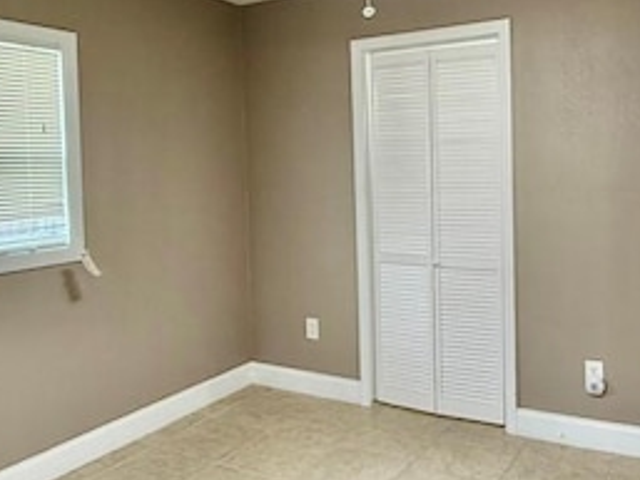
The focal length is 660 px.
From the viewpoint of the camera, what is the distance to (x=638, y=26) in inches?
107

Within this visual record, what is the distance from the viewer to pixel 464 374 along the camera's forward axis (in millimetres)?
3432

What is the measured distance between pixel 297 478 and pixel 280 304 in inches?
50.6

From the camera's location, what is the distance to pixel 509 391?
3.27 meters

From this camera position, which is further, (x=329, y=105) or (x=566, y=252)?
(x=329, y=105)

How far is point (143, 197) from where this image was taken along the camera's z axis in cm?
338

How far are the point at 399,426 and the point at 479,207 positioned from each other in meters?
1.20

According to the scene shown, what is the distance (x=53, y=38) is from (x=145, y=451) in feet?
6.38

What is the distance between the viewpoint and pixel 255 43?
387cm

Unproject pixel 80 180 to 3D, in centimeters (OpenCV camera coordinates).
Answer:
(-107, -29, 306)

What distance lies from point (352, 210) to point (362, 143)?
38cm

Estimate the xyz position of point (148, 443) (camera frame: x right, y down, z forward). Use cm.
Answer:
(-82, 98, 334)

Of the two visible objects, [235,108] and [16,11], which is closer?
[16,11]

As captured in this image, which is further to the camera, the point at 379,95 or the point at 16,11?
the point at 379,95

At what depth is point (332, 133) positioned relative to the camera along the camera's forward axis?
366cm

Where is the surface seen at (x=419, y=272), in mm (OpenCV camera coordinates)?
(550, 161, 3526)

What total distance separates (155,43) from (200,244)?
1114 mm

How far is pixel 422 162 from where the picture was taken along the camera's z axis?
11.2 feet

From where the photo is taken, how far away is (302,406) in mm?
3760

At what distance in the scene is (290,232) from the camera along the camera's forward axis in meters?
3.92

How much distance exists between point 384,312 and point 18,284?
5.99ft

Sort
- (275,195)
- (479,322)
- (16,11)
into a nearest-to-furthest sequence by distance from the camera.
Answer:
1. (16,11)
2. (479,322)
3. (275,195)

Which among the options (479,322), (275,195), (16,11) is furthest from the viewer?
(275,195)
